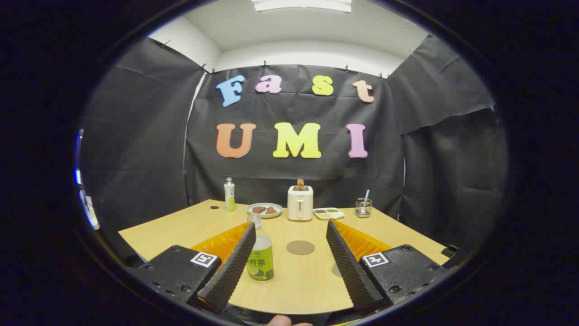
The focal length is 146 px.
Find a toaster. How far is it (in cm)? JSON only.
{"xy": [300, 203], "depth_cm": 64.6}
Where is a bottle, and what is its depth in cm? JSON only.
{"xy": [260, 254], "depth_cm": 20.1}
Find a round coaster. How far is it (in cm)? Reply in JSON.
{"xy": [300, 247], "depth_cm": 39.8}
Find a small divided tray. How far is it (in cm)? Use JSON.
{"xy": [330, 213], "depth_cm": 70.4}
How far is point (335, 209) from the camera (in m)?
0.748
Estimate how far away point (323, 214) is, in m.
0.689
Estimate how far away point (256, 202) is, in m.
0.930
